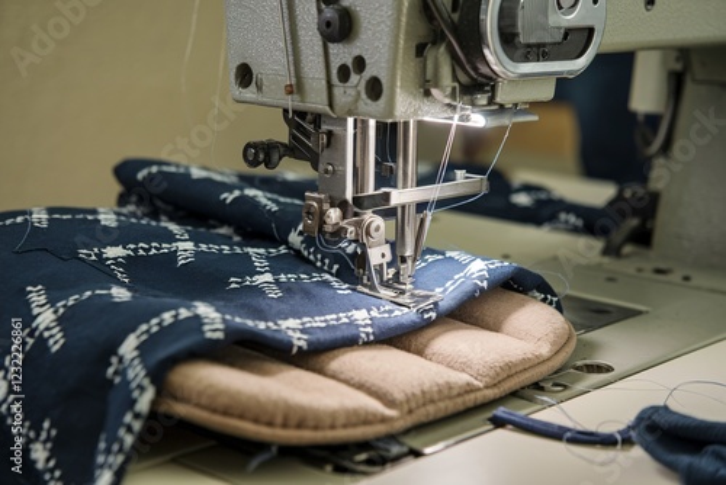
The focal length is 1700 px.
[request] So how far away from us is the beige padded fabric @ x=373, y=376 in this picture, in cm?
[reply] 68.9 centimetres
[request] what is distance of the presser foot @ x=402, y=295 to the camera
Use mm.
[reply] 760 millimetres
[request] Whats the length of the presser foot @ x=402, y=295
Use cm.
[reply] 3.8 centimetres
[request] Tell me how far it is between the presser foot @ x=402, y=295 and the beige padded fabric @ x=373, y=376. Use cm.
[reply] 7.9 centimetres
